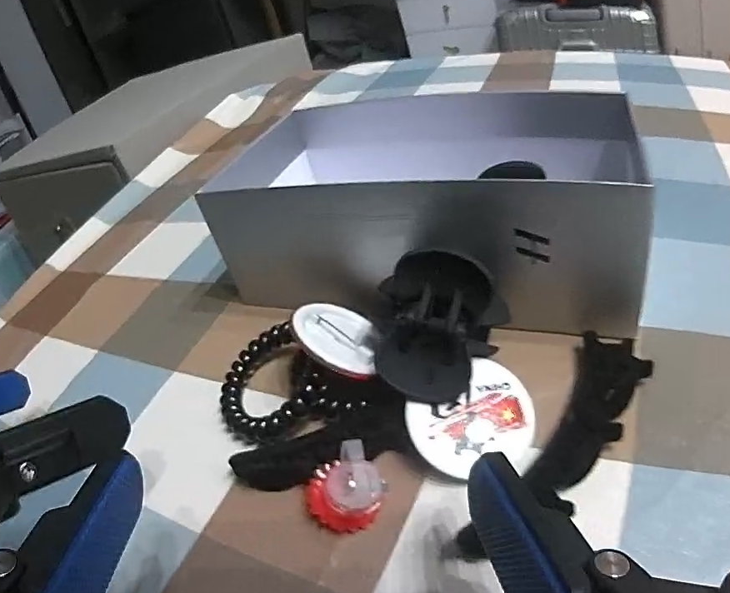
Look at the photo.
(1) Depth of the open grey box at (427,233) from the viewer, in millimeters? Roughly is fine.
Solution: 182
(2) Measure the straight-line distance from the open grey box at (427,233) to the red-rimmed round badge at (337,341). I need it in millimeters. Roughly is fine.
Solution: 50
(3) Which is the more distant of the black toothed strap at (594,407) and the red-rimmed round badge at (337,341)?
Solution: red-rimmed round badge
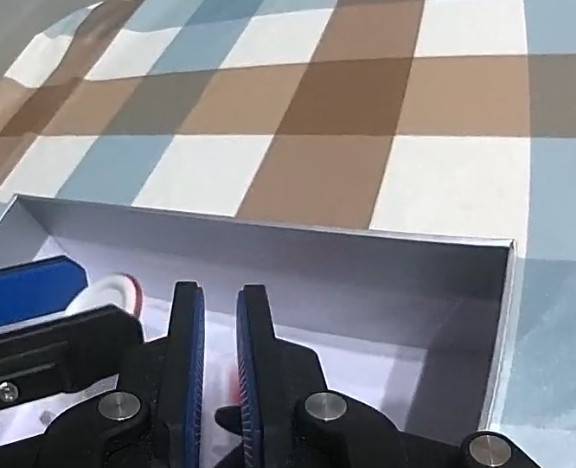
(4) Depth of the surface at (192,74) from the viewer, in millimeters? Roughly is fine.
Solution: 332
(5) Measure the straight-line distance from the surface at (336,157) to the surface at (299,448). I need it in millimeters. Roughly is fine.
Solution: 181
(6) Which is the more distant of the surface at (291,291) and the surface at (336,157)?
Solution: surface at (336,157)
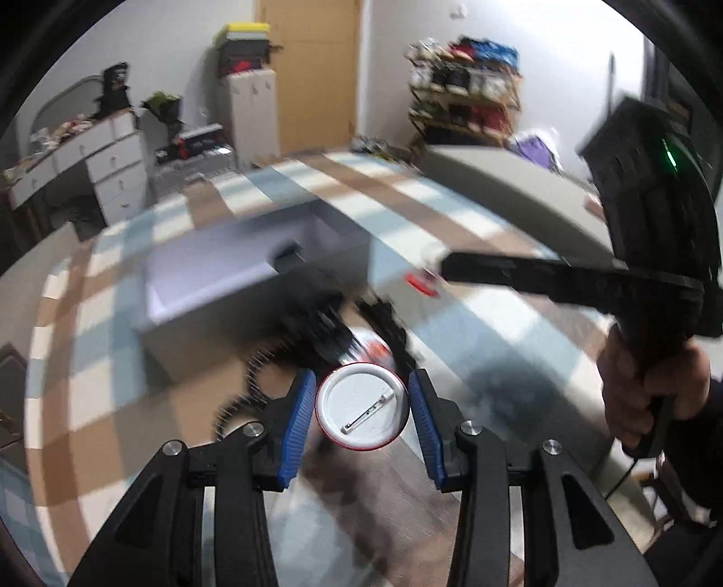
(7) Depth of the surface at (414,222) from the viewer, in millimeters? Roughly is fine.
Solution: 354
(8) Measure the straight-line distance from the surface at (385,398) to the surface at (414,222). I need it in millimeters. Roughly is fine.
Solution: 282
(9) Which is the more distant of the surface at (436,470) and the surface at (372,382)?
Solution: surface at (372,382)
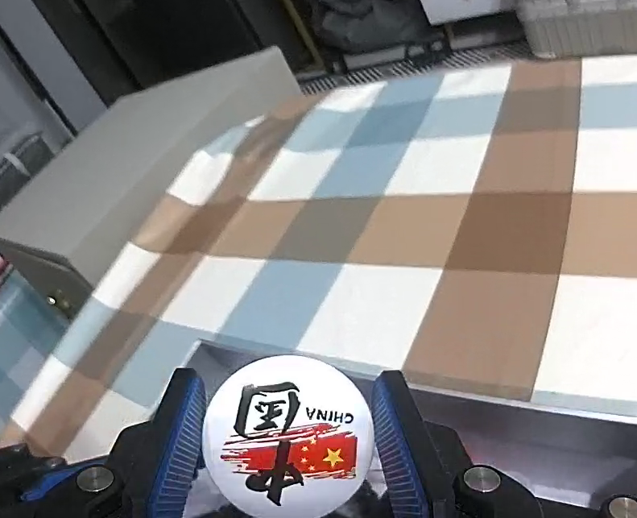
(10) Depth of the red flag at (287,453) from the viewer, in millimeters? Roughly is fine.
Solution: 108
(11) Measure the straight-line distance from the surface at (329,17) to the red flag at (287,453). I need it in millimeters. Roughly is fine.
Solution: 1899
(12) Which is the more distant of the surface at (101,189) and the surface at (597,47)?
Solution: surface at (597,47)
